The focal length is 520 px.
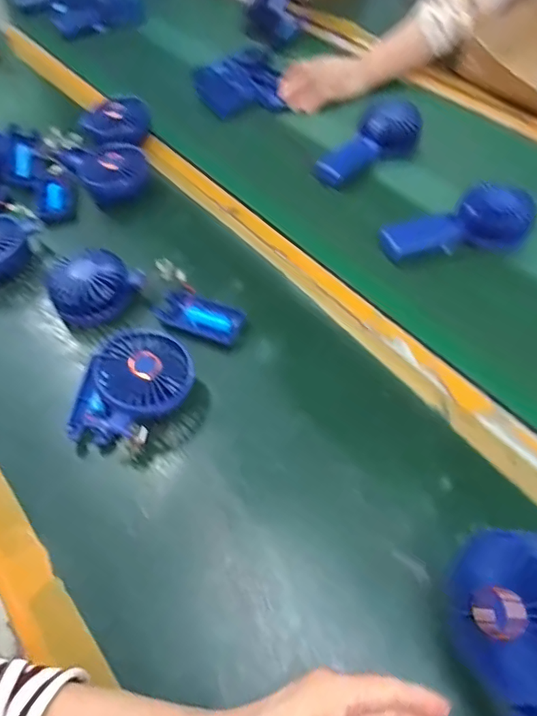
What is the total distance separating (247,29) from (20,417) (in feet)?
3.056

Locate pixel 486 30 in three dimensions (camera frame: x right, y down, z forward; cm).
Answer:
(39.9, -60.1, 96.0)

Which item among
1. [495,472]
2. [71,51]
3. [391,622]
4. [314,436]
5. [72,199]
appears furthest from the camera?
[71,51]

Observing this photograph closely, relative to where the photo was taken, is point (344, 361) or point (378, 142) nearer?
point (344, 361)

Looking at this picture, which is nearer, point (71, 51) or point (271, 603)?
point (271, 603)

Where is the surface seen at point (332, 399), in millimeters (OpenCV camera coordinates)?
(63, 41, 509)

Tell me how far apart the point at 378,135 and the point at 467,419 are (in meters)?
0.454

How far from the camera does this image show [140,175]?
2.223 feet

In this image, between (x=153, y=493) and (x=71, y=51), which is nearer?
(x=153, y=493)

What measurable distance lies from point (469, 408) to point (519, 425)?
0.157 ft

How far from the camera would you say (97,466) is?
19.00 inches

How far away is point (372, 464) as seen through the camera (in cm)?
47.2

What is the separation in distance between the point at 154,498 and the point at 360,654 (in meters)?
0.210

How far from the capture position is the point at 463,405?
1.628 ft

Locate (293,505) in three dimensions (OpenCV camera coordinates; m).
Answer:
(0.022, 0.128, 0.455)

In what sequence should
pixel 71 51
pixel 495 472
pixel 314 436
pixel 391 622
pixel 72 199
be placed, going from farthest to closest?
pixel 71 51, pixel 72 199, pixel 314 436, pixel 495 472, pixel 391 622

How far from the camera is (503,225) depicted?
2.054 feet

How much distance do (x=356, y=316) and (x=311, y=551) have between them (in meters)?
0.249

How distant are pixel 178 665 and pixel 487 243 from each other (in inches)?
21.71

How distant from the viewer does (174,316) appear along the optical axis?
56.2cm

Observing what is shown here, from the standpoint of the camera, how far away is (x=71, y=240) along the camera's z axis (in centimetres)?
71.0

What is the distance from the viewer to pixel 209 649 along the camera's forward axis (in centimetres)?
38.8

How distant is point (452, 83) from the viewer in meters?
0.875
